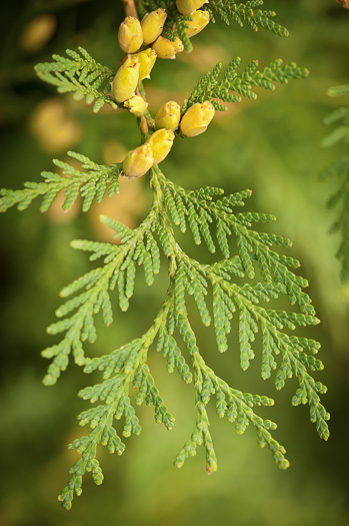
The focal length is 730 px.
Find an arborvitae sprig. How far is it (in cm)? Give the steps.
Pixel: (242, 81)
Opposite edges: (183, 106), (305, 68)
Apparent span = sqrt((305 - 183)**2 + (106 - 68)**2) = 128 px
Real span ~ 2.7 cm
Depth = focal length * real span / apparent span = 730 * 2.7 / 128 = 15.4 cm
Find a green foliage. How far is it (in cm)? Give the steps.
Pixel: (181, 327)
Opposite edges: (61, 498), (271, 218)
Apparent span = sqrt((271 - 61)**2 + (498 - 218)**2) = 350 px
Real span ~ 7.7 cm
Depth = focal length * real span / apparent span = 730 * 7.7 / 350 = 16.1 cm
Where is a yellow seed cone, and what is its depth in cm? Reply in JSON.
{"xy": [126, 79], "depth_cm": 15.0}
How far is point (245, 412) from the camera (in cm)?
16.0
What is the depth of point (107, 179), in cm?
15.9
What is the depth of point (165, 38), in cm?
15.7
